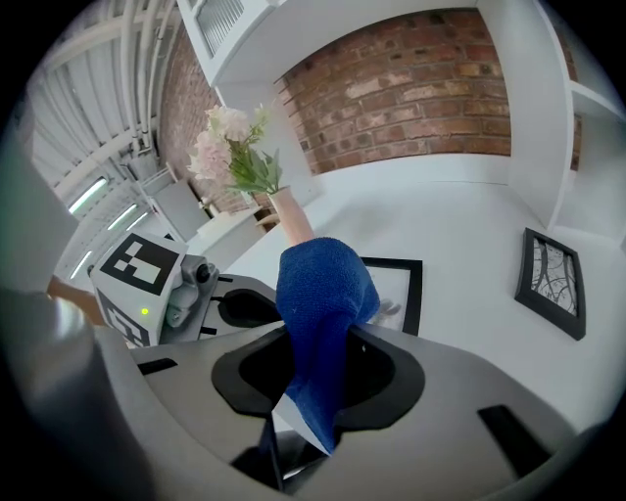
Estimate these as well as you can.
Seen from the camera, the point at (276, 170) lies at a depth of twenty-three centimetres.
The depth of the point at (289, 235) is thirty centimetres.
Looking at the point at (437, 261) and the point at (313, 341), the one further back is the point at (437, 261).
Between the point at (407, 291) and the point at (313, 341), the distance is thirteen centimetres.
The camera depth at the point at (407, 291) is fifteen centimetres.
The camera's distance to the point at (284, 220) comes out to twenty-nine centimetres.
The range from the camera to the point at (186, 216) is one hundred sixty-nine centimetres.
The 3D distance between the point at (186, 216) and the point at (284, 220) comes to two hundred twenty-five centimetres.
